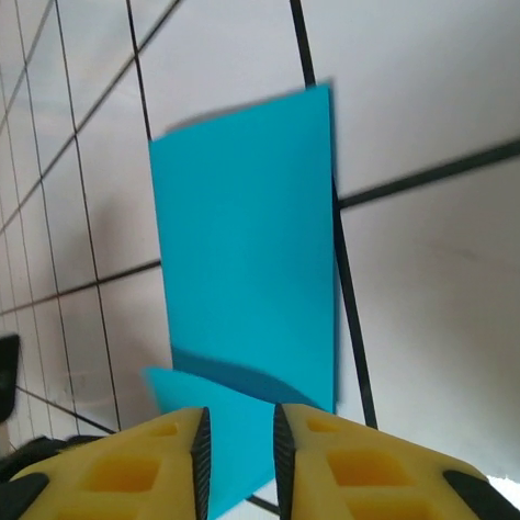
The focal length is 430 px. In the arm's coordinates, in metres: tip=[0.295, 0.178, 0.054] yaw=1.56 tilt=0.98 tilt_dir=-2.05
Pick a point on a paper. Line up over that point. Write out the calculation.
Paper: pixel (250, 242)
Spot straight below the gripper: (369, 383)
Error right in the image: about -0.048 m
Error up in the image: about 0.038 m
Image right, in the arm's axes = (cos(yaw), sin(yaw)) = (cos(1.56), sin(1.56)) = (0.011, 1.000)
Image up, in the arm's axes = (-sin(yaw), cos(yaw)) = (-1.000, 0.011)
Move = error right * image right + error up * image up = -0.048 * (0.011, 1.000) + 0.038 * (-1.000, 0.011) = (-0.039, -0.048) m
New position = tip + move = (0.295, 0.178) + (-0.039, -0.048) = (0.256, 0.130) m
Distance to move = sqrt((-0.039)^2 + (-0.048)^2) = 0.062 m
Lined up to begin with (within 0.02 m)? 0.062 >= 0.02, so no
